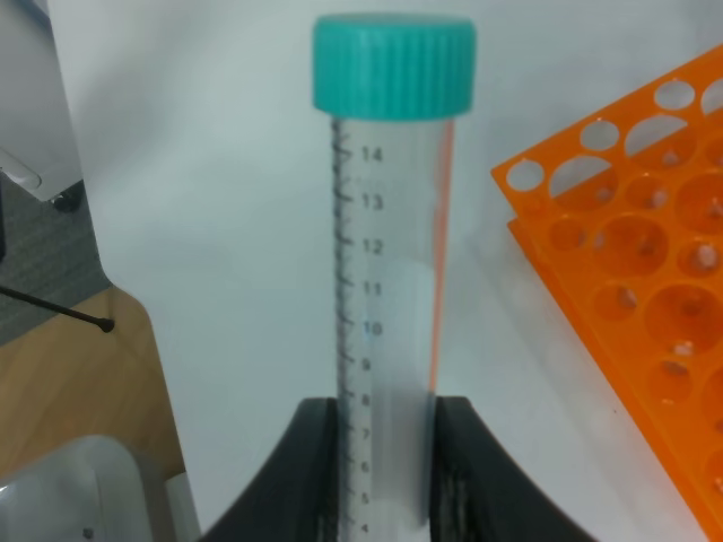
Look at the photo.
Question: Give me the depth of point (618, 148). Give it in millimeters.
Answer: 315 mm

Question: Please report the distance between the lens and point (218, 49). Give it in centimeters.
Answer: 51.3 cm

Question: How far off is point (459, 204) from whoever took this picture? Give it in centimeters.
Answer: 39.1 cm

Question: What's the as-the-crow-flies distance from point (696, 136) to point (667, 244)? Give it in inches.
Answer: 2.4 in

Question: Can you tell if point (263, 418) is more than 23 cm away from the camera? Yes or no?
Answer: yes

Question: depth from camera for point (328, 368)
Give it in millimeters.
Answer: 375 mm

